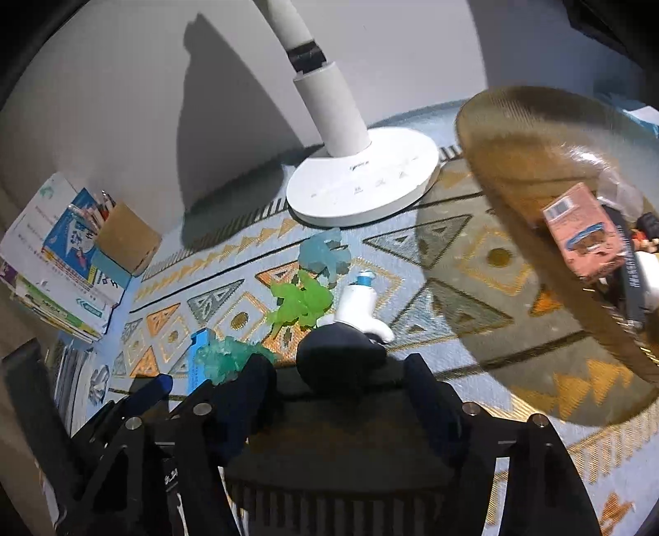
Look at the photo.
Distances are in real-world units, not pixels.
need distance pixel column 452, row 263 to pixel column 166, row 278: Around 347 millimeters
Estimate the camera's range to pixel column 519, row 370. Around 101 millimeters
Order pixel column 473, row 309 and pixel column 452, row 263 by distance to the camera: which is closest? Pixel column 473, row 309
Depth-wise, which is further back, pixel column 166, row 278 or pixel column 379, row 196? Pixel column 166, row 278
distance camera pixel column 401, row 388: Around 125 millimeters
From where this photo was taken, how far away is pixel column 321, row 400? Around 139 millimeters
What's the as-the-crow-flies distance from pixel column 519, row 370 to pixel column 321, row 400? Around 114 millimeters
